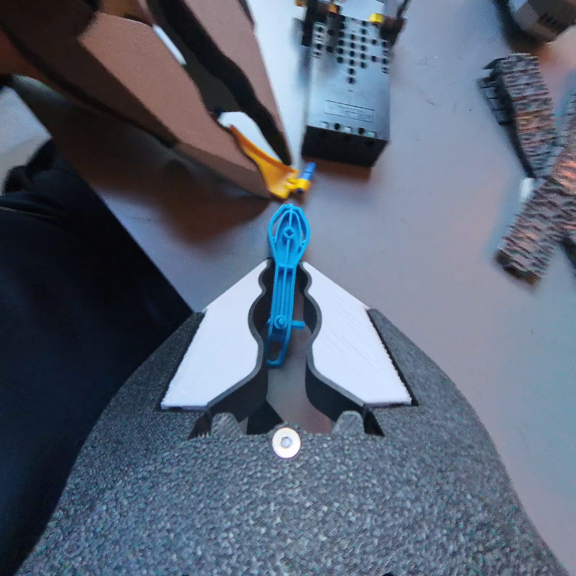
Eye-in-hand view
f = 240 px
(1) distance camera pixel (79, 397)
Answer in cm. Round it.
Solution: That's 12 cm.
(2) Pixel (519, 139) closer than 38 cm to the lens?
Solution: yes
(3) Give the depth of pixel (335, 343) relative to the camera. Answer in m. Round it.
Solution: 0.08 m, roughly.
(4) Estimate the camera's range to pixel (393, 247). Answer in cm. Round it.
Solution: 17 cm from the camera.
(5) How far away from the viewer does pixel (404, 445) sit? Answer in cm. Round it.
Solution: Roughly 5 cm.
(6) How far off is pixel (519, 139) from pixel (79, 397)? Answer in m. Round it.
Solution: Roughly 0.37 m in a straight line.
